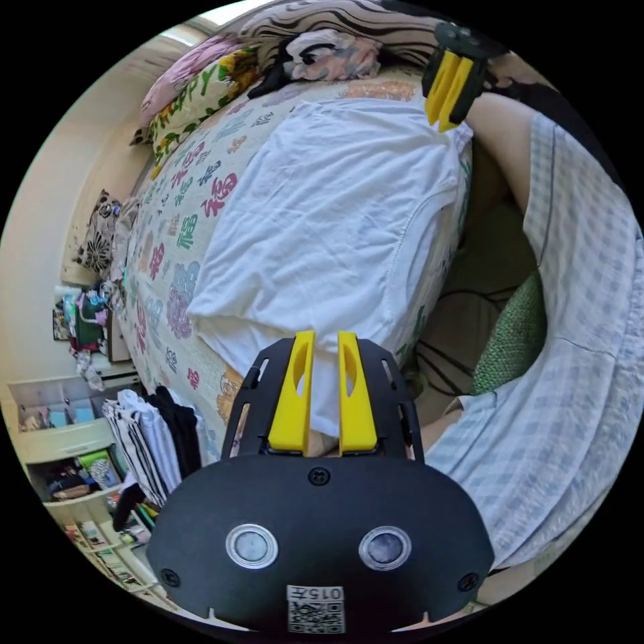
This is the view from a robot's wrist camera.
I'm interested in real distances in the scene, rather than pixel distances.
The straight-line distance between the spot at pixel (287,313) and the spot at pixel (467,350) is 26.2 inches.
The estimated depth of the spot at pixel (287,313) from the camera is 9.5 inches.
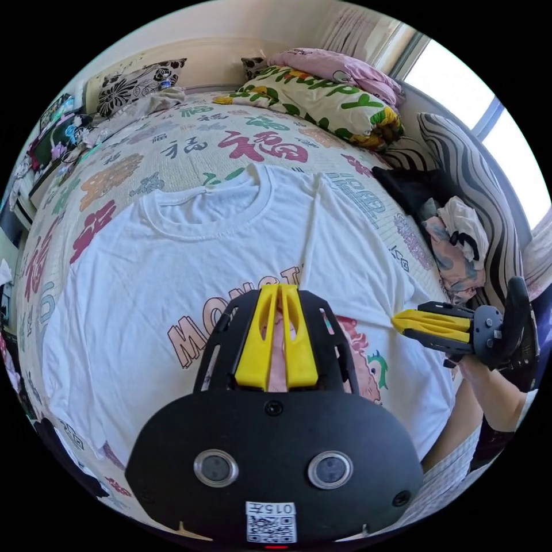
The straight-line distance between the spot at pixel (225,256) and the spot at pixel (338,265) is 6.0 inches.
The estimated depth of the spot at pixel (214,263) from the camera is 7.1 inches.
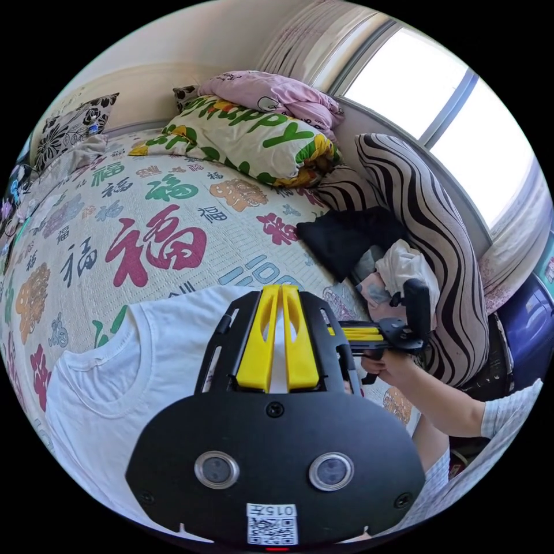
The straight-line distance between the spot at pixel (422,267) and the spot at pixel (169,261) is 22.5 inches.
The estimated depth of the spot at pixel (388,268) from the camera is 14.6 inches.
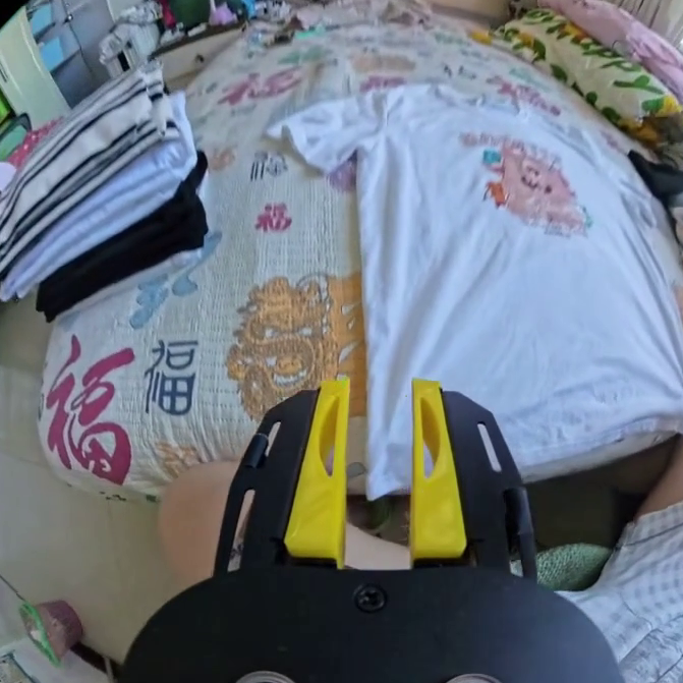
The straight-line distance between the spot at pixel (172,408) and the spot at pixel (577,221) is 25.2 inches.
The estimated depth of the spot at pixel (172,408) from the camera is 11.4 inches.
